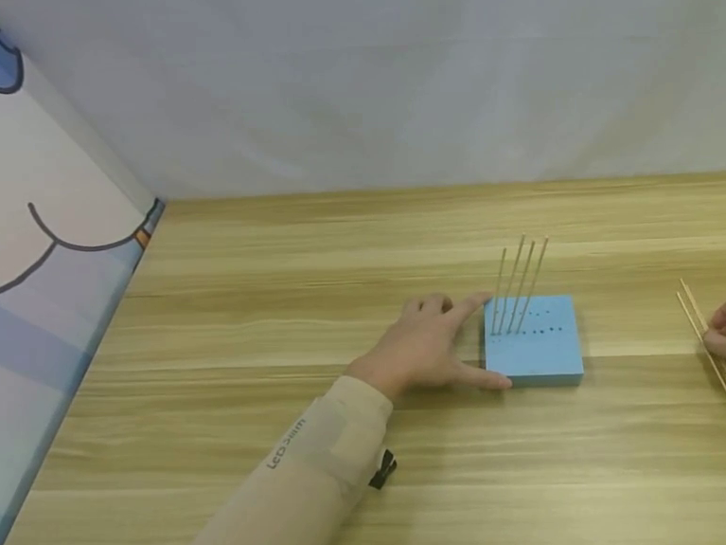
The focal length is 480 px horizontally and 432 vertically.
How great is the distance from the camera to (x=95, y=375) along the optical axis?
646 millimetres

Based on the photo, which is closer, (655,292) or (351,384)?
(351,384)

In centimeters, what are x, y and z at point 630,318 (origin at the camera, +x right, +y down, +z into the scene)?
(30.4, 6.0, 50.9)

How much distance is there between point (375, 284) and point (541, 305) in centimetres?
22.0

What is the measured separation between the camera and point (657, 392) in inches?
18.17

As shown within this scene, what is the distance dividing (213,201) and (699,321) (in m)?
0.694

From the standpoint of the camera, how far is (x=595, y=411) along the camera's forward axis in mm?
469

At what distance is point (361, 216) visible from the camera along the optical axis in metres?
0.690

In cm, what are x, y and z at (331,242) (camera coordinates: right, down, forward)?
(-4.0, -4.5, 67.2)

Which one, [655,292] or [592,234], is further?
[592,234]

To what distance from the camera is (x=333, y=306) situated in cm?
62.8

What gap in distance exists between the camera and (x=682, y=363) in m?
0.470

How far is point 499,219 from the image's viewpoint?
2.080 ft

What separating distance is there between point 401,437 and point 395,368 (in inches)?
5.30

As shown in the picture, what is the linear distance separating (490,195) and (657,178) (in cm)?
23.2

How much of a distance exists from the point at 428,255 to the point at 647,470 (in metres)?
0.364

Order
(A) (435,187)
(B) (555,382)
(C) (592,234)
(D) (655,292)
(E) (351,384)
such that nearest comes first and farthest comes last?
(E) (351,384) → (B) (555,382) → (D) (655,292) → (C) (592,234) → (A) (435,187)

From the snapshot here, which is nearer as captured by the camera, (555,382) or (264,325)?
(555,382)

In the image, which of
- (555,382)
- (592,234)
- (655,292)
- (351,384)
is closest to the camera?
(351,384)

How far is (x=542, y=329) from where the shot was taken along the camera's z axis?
489 millimetres

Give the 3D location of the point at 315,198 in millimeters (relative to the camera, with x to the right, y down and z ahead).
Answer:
(-67, -121, 733)

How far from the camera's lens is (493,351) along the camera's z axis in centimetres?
49.4

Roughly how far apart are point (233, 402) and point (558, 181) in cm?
51.8
